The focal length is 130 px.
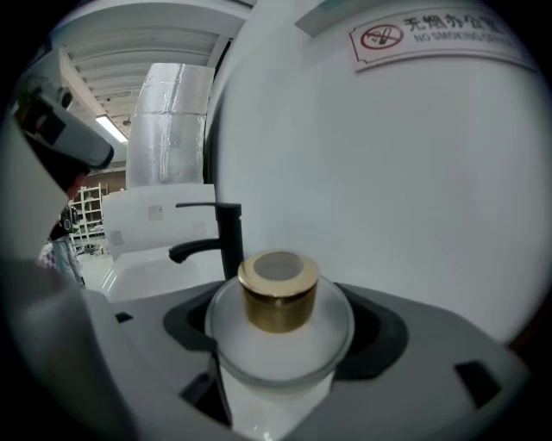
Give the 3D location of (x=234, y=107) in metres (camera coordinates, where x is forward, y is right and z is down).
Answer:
(0.416, -0.186, -0.459)

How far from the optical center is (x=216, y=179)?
0.595 metres

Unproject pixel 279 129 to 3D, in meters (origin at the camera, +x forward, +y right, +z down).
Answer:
(0.234, -0.002, -0.183)

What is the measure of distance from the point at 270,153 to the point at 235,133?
25.5cm

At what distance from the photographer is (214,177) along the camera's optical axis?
635 millimetres

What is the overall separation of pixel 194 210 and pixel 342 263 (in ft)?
1.805

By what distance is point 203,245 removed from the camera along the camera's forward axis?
0.187 metres

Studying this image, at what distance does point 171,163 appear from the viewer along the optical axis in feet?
1.447

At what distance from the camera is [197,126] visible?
0.468 meters

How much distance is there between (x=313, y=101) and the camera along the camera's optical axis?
0.163 m

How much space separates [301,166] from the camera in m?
0.201

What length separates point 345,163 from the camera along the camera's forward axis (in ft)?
0.474

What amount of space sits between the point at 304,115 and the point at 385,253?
9.19 inches

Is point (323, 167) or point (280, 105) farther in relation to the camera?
point (280, 105)

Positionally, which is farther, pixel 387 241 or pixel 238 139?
pixel 238 139

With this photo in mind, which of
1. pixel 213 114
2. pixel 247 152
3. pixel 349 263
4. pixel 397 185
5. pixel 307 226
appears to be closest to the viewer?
pixel 397 185

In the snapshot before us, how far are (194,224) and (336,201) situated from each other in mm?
537
